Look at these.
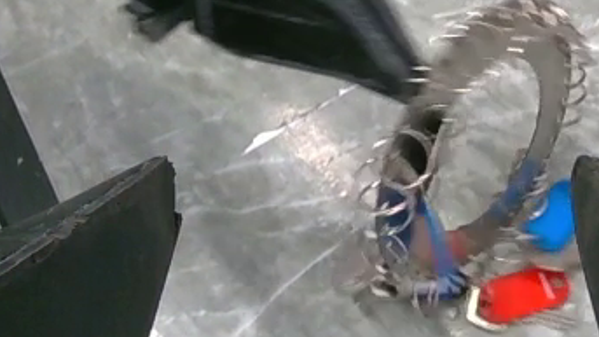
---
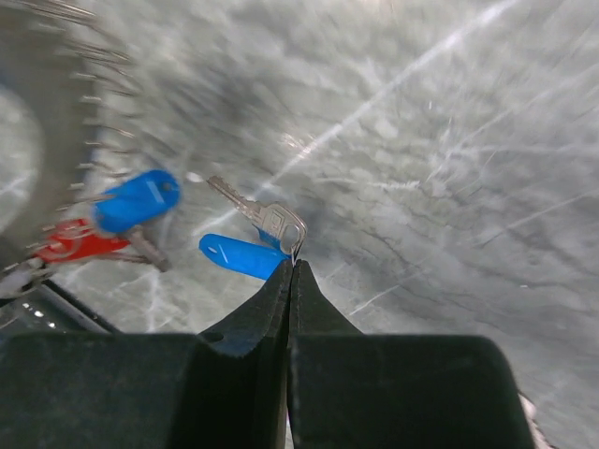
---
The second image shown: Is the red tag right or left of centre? left
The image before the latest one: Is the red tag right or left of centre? right
